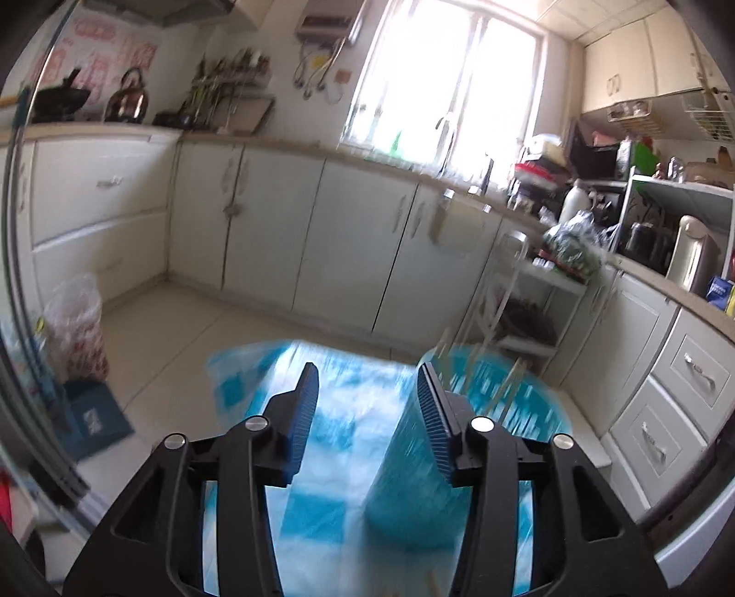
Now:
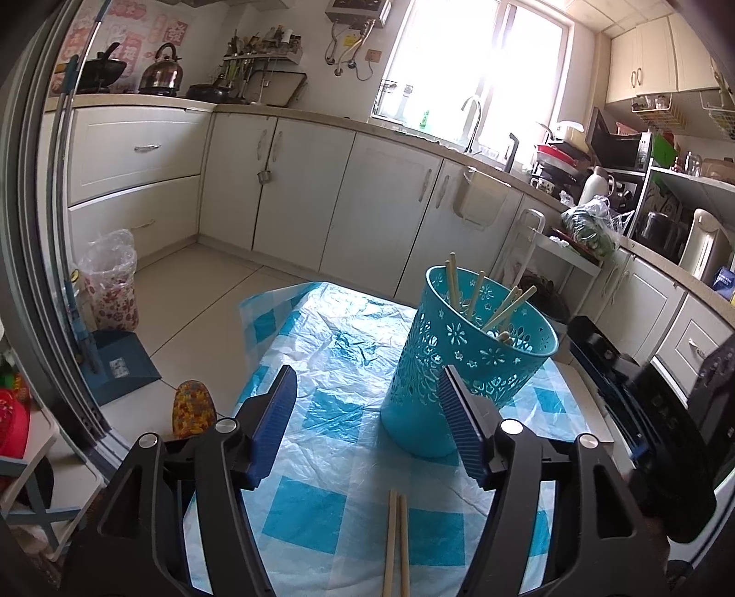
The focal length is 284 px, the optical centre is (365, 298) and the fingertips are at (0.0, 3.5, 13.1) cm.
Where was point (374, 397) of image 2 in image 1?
[356, 489]
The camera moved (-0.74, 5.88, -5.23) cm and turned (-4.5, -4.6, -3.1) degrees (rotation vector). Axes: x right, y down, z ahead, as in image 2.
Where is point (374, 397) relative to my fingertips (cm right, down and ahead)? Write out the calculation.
Match in image 1: (356, 489)
Lens distortion: too large to triangulate
Depth by eye: about 30.0 cm
Right of the camera: about 0.9 cm
Down from the camera: about 10.9 cm
From the fingertips = (right, down, depth) - fingertips = (0.9, 10.9, 30.0) - (0.0, 3.5, 13.1) = (0.9, 7.4, 16.9) cm
Between the fingers? no
